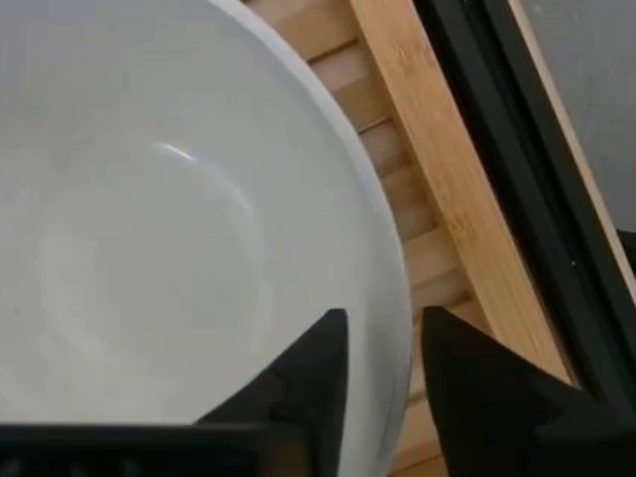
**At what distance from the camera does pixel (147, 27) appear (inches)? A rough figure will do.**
Looks like 4 in.

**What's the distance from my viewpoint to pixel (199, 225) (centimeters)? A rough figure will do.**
It's roughly 14 cm from the lens.

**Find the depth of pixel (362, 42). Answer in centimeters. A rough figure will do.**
Depth: 14 cm.

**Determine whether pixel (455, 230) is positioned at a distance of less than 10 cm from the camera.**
No

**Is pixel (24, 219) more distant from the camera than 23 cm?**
No

